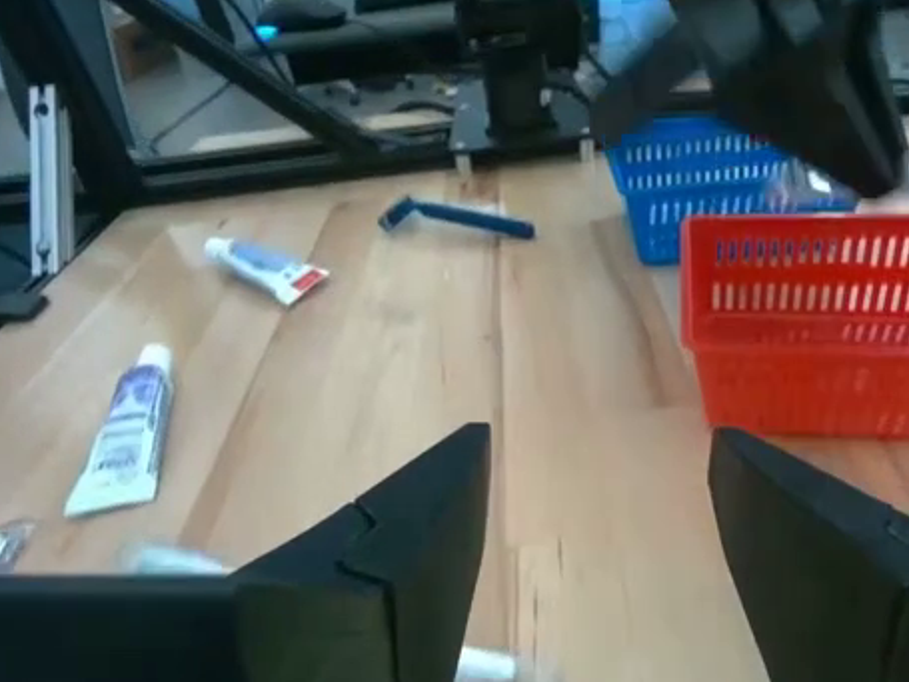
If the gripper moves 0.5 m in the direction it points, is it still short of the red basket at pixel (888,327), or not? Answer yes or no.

No

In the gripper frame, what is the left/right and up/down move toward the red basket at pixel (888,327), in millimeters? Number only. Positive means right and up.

[+163, -57]

